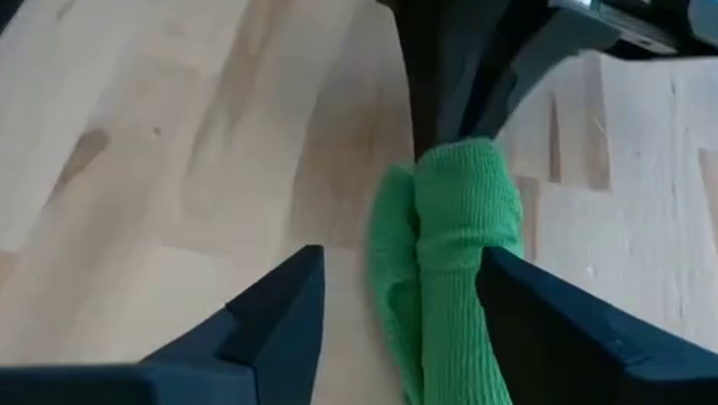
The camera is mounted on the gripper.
I want to know how far pixel (491, 172) is from pixel (247, 87). Give it in centimeters.

11.2

In terms of depth, which comes first from the camera: pixel (279, 371) or pixel (8, 244)?

pixel (279, 371)

I want to know how far pixel (491, 172) is from the camera. Give it in centimeters.

16.3

Range to pixel (247, 87)? Give it in centimeters.

20.9

How far into the scene is pixel (82, 341), counting from the camera? Give it in centimeters.

16.1

Could you check if pixel (393, 401) is closer to the camera than 20 centimetres? Answer yes or no.

Yes.

In this picture, how far from the camera is pixel (51, 283)? Give it in centimeters.

16.7

